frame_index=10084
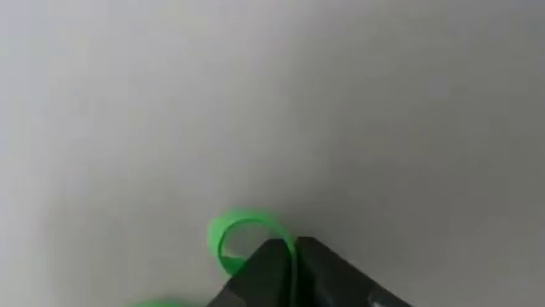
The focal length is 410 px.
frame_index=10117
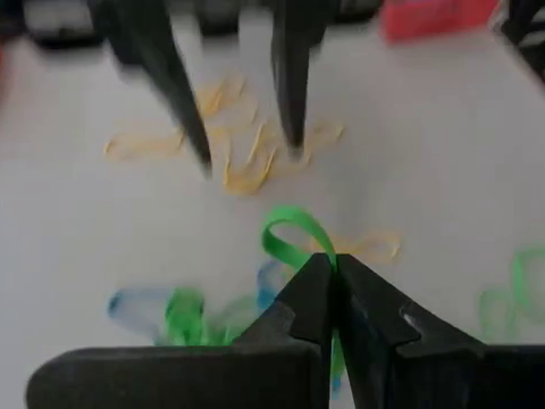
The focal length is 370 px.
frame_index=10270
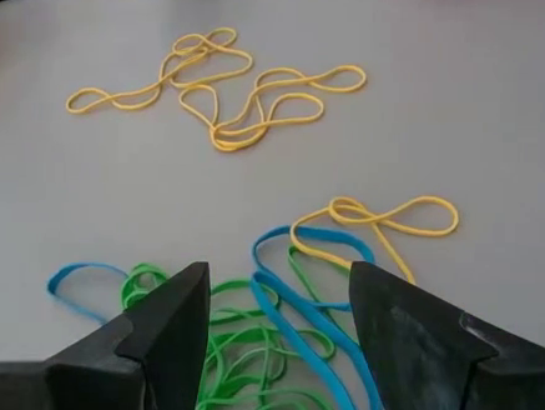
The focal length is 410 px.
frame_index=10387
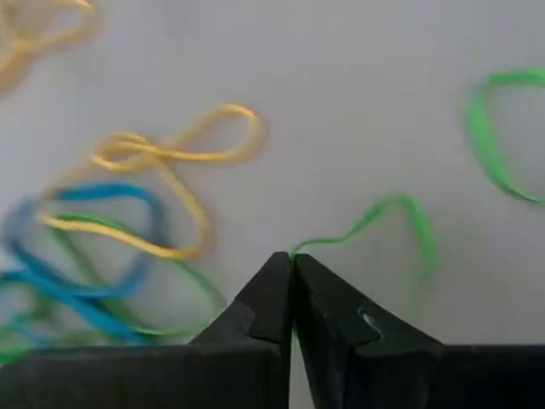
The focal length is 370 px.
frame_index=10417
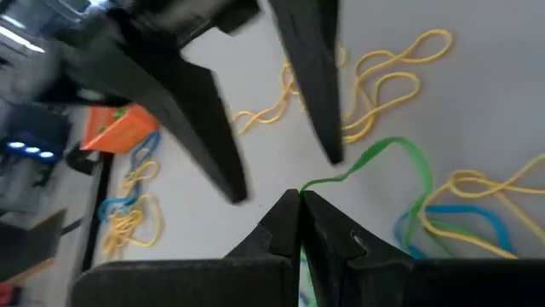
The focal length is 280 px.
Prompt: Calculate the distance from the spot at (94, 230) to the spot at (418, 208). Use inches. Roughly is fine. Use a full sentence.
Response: Taking depth into account, the spot at (94, 230) and the spot at (418, 208) are 17 inches apart.

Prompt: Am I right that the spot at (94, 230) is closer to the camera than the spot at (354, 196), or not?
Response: No.

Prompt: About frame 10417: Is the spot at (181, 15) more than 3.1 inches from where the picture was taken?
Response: Yes.

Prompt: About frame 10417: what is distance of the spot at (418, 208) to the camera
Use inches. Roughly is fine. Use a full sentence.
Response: The spot at (418, 208) sits 8 inches from the camera.

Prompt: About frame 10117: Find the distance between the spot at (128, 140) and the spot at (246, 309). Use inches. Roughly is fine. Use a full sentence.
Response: The straight-line distance between the spot at (128, 140) and the spot at (246, 309) is 9 inches.

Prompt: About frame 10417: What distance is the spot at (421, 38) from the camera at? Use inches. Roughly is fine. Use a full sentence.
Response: The spot at (421, 38) lies at roughly 10 inches from the camera.

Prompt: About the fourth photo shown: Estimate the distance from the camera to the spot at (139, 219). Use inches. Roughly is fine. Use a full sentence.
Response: From where the picture was taken, the spot at (139, 219) is about 6 inches away.

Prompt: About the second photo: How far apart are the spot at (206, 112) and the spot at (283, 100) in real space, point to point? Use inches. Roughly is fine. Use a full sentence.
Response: The 3D distance between the spot at (206, 112) and the spot at (283, 100) comes to 10 inches.

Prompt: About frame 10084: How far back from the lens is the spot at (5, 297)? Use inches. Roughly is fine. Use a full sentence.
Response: The spot at (5, 297) has a depth from the camera of 4 inches.

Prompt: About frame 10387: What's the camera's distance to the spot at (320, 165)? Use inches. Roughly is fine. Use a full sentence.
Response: Along the camera's viewing axis, the spot at (320, 165) is 6 inches out.

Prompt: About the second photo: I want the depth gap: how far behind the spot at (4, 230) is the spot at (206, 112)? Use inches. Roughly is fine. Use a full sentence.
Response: The distance from the camera to the spot at (206, 112) exceeds that to the spot at (4, 230) by 2 inches.

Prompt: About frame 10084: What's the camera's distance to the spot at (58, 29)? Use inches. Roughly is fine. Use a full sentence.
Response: The spot at (58, 29) appears at a camera distance of 4 inches.

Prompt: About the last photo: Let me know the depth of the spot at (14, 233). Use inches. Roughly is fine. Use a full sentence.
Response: The photo places the spot at (14, 233) at a depth of 103 inches.

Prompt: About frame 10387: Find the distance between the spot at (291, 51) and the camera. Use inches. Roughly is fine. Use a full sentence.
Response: The distance from the camera to the spot at (291, 51) comes out to 7 inches.

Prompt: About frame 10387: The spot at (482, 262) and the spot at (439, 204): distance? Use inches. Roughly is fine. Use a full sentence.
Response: The segment joining the spot at (482, 262) and the spot at (439, 204) has a length of 1 inch.

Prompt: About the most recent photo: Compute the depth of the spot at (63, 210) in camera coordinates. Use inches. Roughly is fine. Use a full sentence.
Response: The spot at (63, 210) sits 98 inches from the camera.

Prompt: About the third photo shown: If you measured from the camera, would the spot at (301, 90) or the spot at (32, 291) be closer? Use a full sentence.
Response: The nearer to the camera, of the spot at (301, 90) and the spot at (32, 291), is the spot at (32, 291).

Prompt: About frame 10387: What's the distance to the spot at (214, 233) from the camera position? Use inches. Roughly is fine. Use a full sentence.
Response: The spot at (214, 233) sits 6 inches from the camera.

